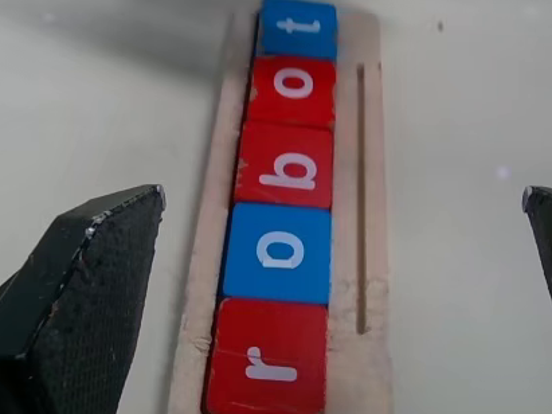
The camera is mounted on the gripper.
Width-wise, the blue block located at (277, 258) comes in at 3 cm.
